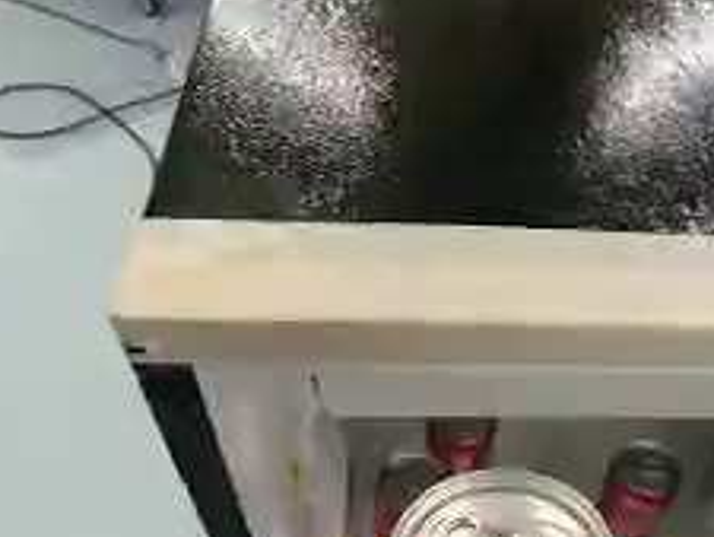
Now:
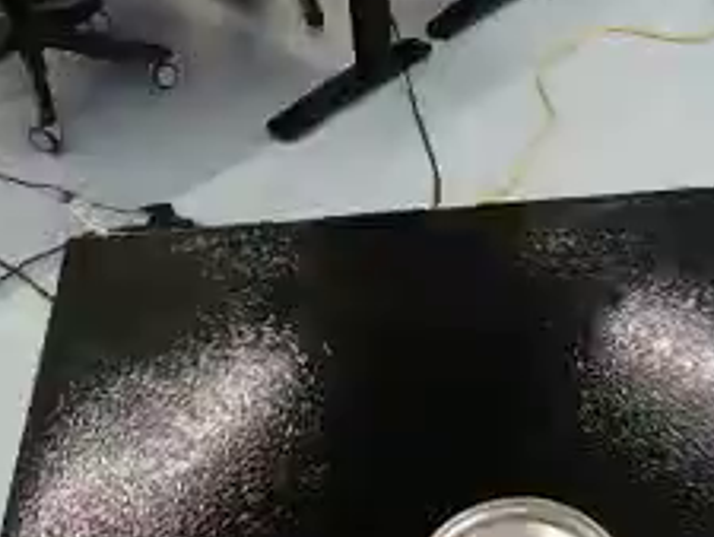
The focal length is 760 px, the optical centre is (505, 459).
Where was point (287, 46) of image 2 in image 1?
out of view
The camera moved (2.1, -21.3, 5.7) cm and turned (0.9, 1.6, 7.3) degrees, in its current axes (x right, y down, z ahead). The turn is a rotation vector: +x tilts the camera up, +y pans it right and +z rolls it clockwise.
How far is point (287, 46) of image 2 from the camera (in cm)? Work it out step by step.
In image 1: out of view, so can't triangulate
Depth by eye ~ 214.7 cm
